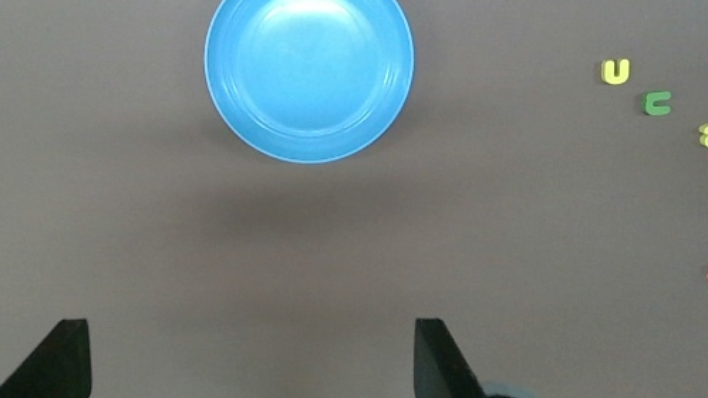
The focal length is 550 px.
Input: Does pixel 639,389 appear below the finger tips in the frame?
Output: yes
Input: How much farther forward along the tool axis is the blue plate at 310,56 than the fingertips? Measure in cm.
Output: 38.3 cm
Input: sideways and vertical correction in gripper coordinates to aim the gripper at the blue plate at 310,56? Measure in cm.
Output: right 3.1 cm; up 9.4 cm
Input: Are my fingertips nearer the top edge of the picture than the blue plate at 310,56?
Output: no
